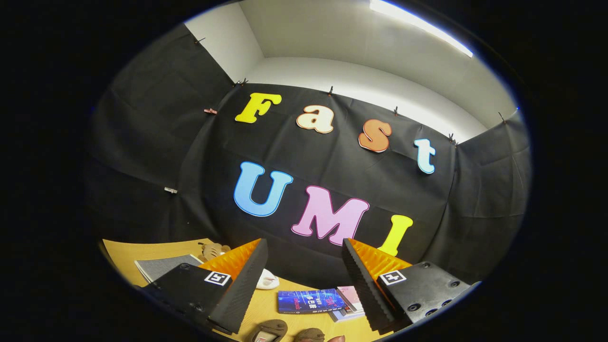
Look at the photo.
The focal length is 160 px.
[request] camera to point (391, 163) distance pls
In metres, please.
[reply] 0.834 metres.
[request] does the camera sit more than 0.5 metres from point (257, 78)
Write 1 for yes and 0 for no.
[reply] 1
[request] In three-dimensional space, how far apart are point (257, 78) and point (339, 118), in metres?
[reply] 1.054 metres.
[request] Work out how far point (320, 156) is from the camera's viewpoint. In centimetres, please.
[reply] 87.5 centimetres.
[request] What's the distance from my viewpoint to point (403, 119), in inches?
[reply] 35.2 inches.
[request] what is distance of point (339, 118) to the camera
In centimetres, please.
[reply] 93.2 centimetres.
